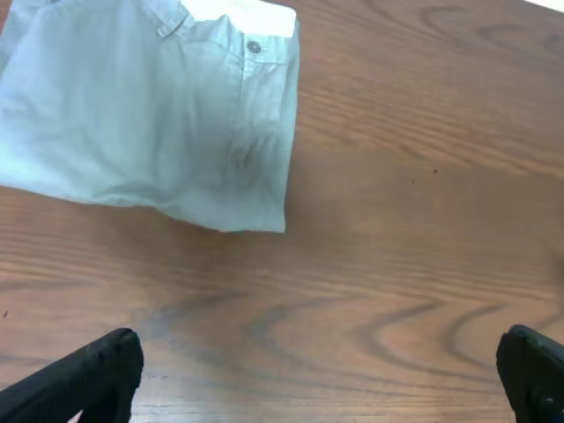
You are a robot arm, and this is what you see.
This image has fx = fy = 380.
the surface at (84, 115) distance from lens: 14.5 inches
further back: the surface at (309, 58) or the surface at (232, 153): The surface at (309, 58)
distance camera to the surface at (29, 27): 14.3 inches
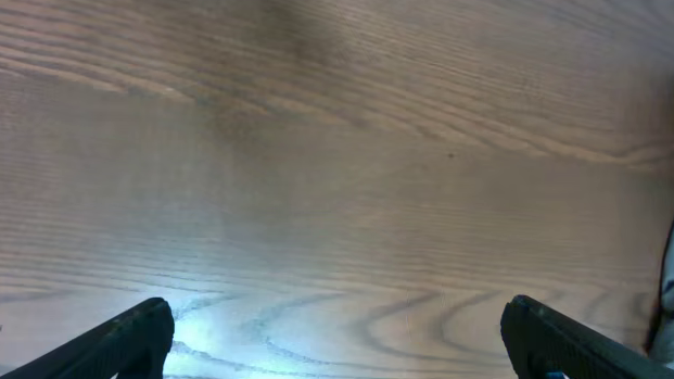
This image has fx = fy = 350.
the surface at (664, 26) distance from lens: 22.0 inches
further back: the surface at (655, 117) or the surface at (639, 358): The surface at (655, 117)
distance camera to the surface at (425, 224): 16.2 inches
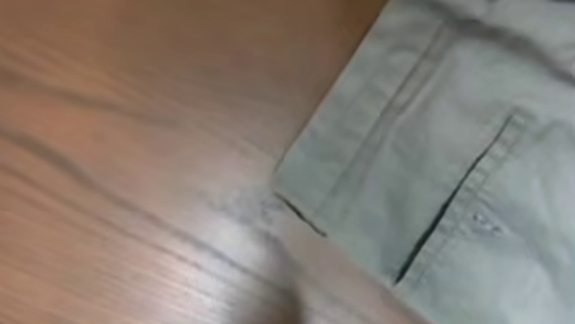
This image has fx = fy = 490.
the surface at (368, 23) distance from lens: 12.0 inches
further back: the surface at (111, 296) or the surface at (434, 32): The surface at (111, 296)
distance camera to the surface at (162, 228): 13.3 inches
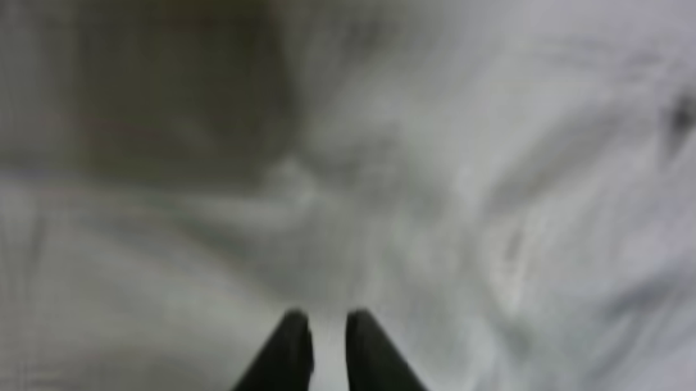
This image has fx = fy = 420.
the surface at (72, 81) distance from lens: 4.5 inches
further back: the surface at (381, 303) or the surface at (133, 1): The surface at (381, 303)
distance camera to the surface at (264, 87): 5.0 inches
